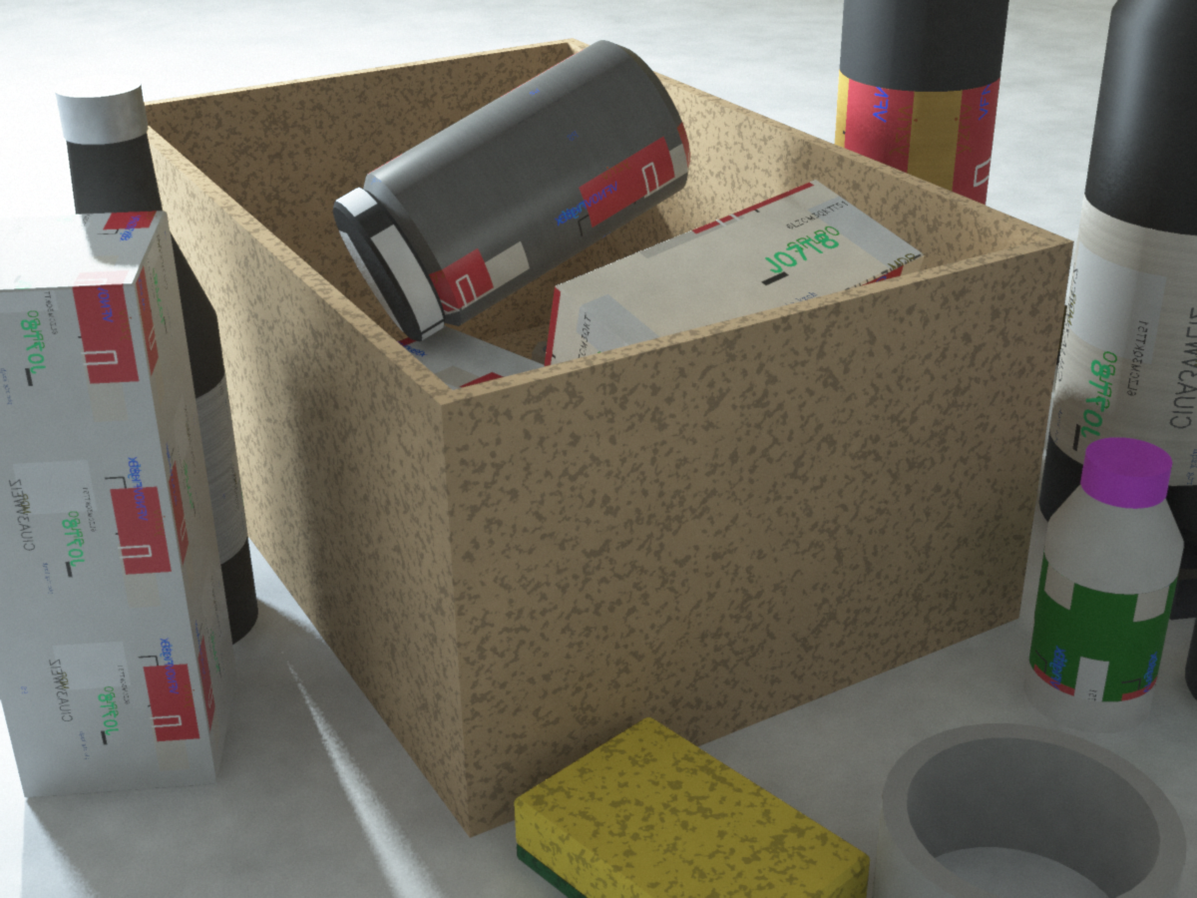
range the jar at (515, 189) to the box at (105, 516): 22.4 cm
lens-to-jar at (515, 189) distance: 63.2 cm
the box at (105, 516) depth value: 50.3 cm
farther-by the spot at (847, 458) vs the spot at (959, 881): 10.6 cm
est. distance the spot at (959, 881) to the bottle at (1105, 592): 15.1 cm
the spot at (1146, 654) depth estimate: 56.7 cm
